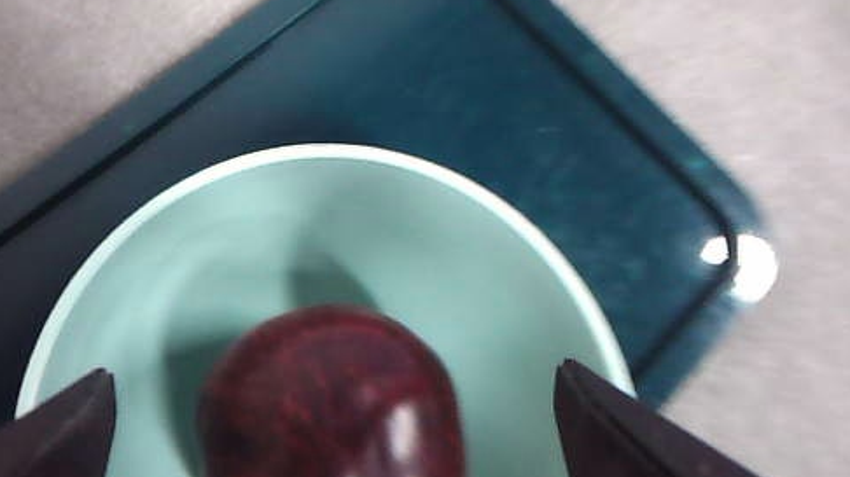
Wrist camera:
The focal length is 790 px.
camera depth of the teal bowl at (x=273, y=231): 207 millimetres
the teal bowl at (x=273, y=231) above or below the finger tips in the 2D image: above
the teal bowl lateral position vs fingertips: 18 millimetres left
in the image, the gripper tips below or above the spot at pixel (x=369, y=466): above
